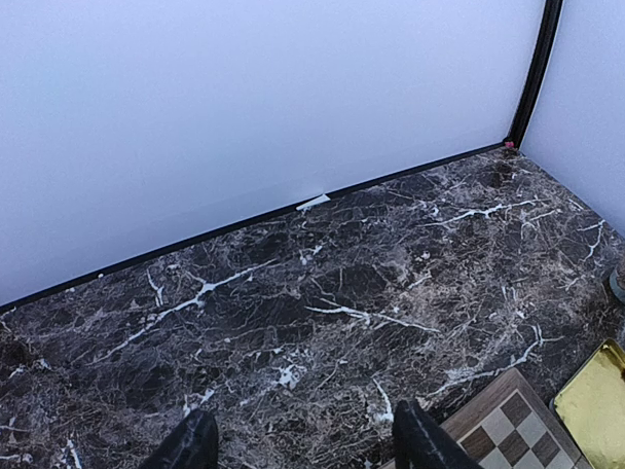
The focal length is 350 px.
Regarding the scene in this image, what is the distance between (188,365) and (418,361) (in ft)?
0.87

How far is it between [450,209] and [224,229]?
377mm

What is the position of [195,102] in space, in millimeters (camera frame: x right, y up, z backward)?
(-145, 166, -405)

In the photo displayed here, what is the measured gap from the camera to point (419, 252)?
50.3 centimetres

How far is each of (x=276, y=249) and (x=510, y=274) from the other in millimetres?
354

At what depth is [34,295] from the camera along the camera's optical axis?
0.42 m

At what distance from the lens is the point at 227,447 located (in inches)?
12.03

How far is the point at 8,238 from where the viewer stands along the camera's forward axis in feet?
1.21

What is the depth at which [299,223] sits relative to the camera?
53.9 centimetres

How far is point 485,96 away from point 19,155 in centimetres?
82.8

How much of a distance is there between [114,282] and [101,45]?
0.32m

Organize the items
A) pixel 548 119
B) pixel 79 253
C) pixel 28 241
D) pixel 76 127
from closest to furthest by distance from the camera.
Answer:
pixel 76 127 → pixel 28 241 → pixel 79 253 → pixel 548 119

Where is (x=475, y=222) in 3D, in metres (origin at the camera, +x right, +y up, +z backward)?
(0.275, 0.020, -0.552)

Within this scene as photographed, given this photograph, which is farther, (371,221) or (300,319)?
(371,221)

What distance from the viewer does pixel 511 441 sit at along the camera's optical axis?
277 millimetres

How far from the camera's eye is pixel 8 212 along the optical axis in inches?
13.73

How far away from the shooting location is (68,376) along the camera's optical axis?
13.35 inches

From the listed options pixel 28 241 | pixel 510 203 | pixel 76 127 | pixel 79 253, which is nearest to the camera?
pixel 76 127

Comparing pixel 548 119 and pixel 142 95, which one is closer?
pixel 142 95

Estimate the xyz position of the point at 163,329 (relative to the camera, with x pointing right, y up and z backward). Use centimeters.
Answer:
(-18.4, -11.8, -40.1)

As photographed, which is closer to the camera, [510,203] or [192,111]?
[192,111]

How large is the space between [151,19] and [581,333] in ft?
2.25

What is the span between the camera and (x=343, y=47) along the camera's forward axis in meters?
0.45
